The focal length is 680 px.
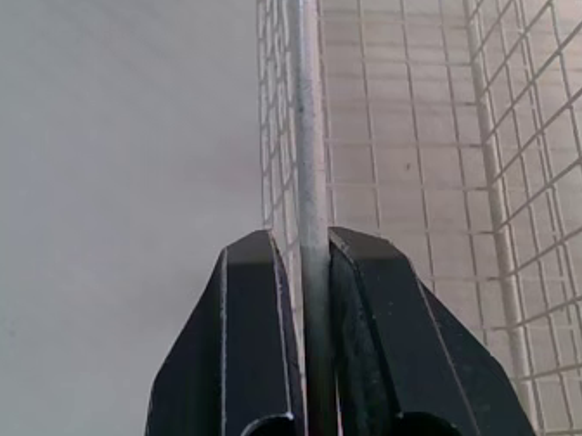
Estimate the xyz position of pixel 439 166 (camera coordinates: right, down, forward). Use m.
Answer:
(0.047, -0.017, 0.222)

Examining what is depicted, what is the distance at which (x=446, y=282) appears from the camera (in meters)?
0.209

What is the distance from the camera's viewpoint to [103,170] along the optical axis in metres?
0.204

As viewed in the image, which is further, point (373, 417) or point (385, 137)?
point (385, 137)

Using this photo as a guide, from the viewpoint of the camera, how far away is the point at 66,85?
21.1 centimetres

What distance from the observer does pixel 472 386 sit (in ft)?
0.218

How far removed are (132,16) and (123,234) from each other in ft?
0.250

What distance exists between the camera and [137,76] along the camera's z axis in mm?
215

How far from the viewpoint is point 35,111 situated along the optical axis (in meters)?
0.206

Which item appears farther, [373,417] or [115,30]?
[115,30]

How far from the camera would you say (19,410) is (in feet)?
0.588

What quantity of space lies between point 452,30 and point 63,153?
0.457 ft

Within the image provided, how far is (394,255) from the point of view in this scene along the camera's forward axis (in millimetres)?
83

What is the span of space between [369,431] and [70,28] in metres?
0.189

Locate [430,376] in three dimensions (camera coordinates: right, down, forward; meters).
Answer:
(0.013, 0.015, 0.067)

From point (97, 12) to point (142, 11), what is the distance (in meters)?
0.015

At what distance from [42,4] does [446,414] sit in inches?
8.02

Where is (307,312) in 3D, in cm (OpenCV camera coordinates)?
(0.2, 1.2, 8.4)

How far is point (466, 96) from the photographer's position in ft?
0.760

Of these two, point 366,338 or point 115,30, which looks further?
point 115,30

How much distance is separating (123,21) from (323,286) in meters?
0.166
